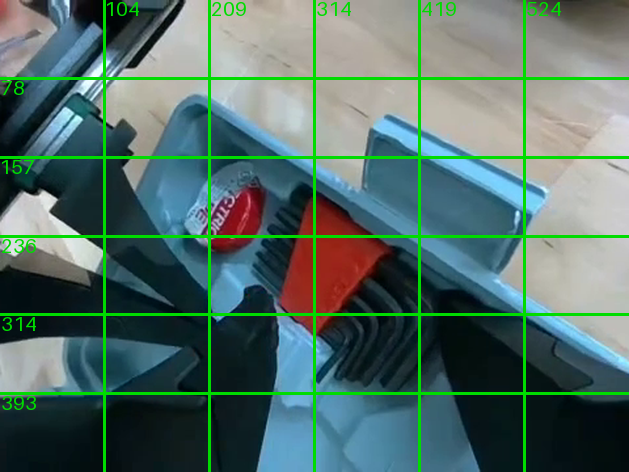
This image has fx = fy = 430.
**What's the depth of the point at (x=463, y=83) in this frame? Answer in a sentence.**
From the lens, the point at (x=463, y=83) is about 4.8 inches away.

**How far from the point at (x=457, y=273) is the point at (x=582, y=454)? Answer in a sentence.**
Taking depth into account, the point at (x=582, y=454) and the point at (x=457, y=273) are 1.9 inches apart.

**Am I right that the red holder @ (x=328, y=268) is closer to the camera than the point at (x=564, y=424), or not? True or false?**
False

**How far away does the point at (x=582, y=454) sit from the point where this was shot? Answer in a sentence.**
Measured from the camera, the point at (x=582, y=454) is 2.2 inches away.

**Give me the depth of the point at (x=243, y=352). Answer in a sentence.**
The point at (x=243, y=352) lies at roughly 2.8 inches from the camera.

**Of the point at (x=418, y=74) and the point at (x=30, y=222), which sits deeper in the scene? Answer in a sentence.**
Of the two, the point at (x=418, y=74) and the point at (x=30, y=222), the farther is the point at (x=30, y=222).

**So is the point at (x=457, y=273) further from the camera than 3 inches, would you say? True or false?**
True

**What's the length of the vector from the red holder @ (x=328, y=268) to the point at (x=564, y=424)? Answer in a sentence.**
The distance from the red holder @ (x=328, y=268) to the point at (x=564, y=424) is 2.9 inches.

